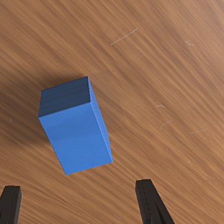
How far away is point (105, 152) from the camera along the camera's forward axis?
0.578 ft

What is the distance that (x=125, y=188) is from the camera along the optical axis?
0.765 ft

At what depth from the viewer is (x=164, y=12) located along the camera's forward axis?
0.168m

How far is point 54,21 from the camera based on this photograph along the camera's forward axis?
163 mm

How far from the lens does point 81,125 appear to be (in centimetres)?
16.5

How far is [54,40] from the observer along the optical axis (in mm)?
169

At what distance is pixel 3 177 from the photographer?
0.706 feet

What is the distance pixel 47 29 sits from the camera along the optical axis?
0.165 m
